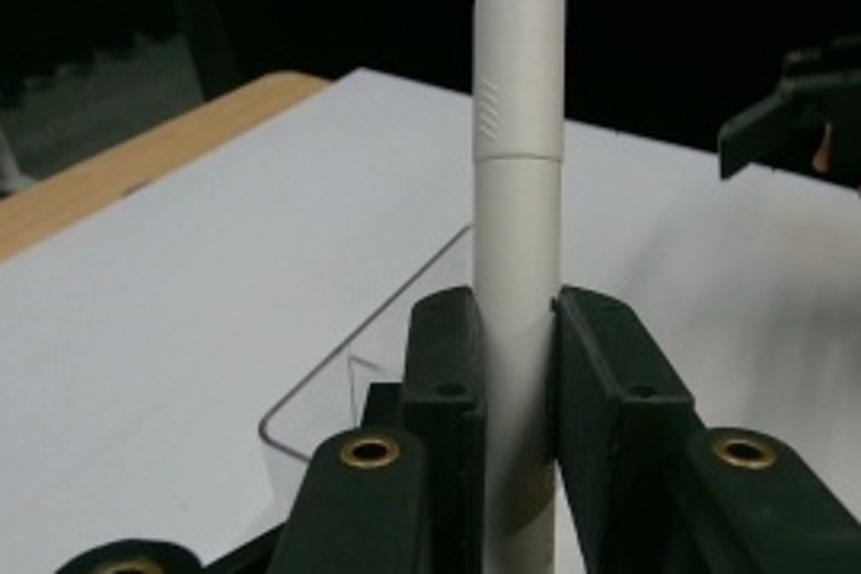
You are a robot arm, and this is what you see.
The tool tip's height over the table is 16.3 cm.
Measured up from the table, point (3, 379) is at 0.0 cm.
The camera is 24.1 cm above the table.
